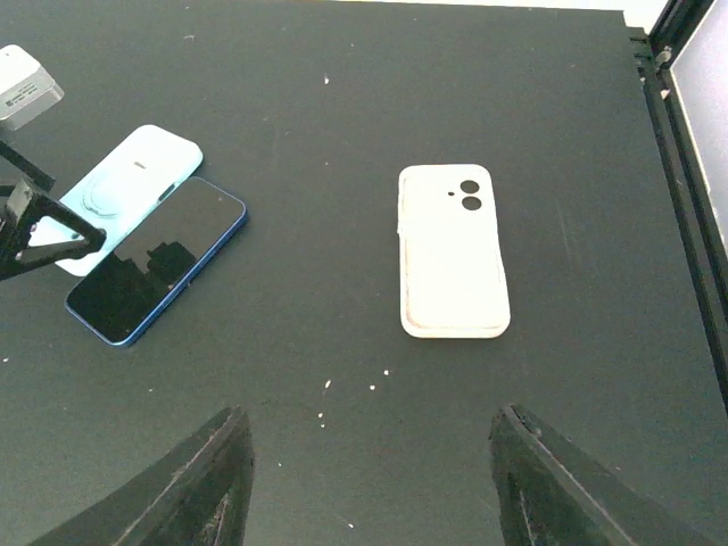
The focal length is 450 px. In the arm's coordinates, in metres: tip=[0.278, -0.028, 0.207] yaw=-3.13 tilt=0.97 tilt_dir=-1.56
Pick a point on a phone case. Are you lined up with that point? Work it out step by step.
Phone case: at (150, 164)
Spot straight below the gripper: (374, 492)
Gap right in the image ≈ -0.194 m
Gap up in the image ≈ 0.259 m
Image right, in the arm's axes = (cos(yaw), sin(yaw)) = (cos(-3.13), sin(-3.13)) = (-1.000, -0.012)
Image up, in the arm's axes = (-sin(yaw), cos(yaw)) = (0.012, -1.000)
Move = gap right × image right + gap up × image up = -0.194 × (-1.000, -0.012) + 0.259 × (0.012, -1.000) = (0.197, -0.257) m
New position = tip + move = (0.278, -0.028) + (0.197, -0.257) = (0.475, -0.285) m
Length of the move = √(0.197² + (-0.257)²) = 0.324 m
Lined up (within 0.02 m)? 0.324 ≥ 0.02, so no
